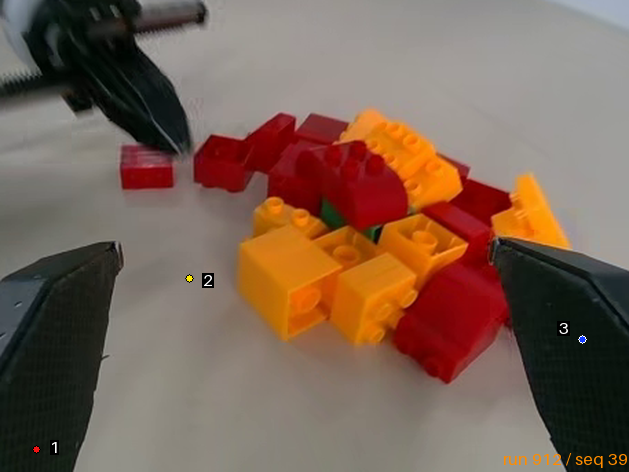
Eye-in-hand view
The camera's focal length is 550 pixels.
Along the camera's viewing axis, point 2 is 26.1cm out.
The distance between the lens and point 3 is 7.7cm.
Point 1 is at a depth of 6.4cm.
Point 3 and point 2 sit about 20.9cm from each other.
